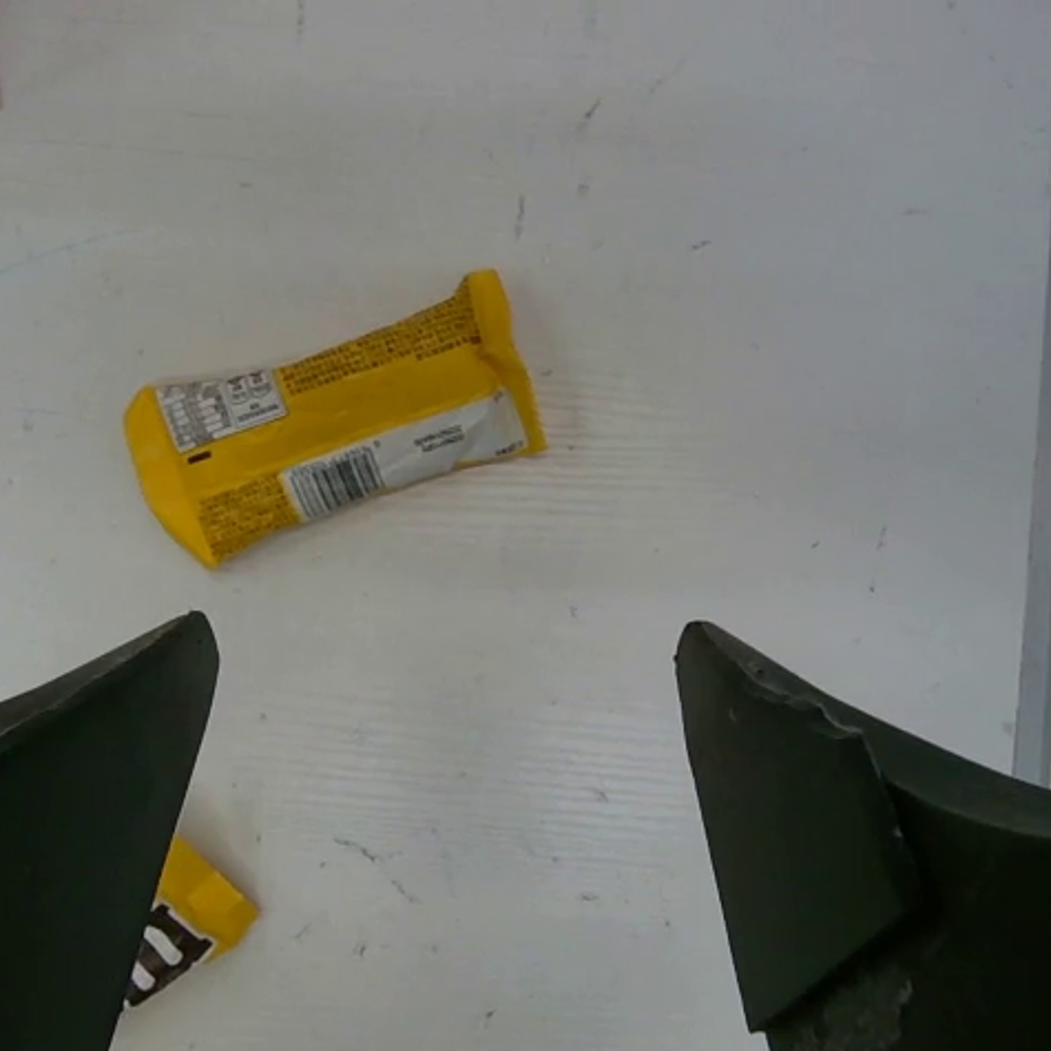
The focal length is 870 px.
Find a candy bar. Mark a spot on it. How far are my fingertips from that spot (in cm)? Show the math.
Where the fingertips would meet: pixel (443, 641), depth ≈ 14.9 cm
Candy bar: pixel (337, 421), depth ≈ 27.9 cm
Forward = object depth - fingertip depth = 27.9 - 14.9 = 13.0 cm
Right of the fingertips ≈ -4.0 cm
Down from the fingertips ≈ -5.6 cm
Total distance = sqrt(forward^2 + right^2 + down^2) = sqrt(13.0^2 + (-4.0)^2 + (-5.6)^2) = 14.7 cm
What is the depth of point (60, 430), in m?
0.30
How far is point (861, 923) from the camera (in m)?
0.08
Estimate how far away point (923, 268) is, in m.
0.30
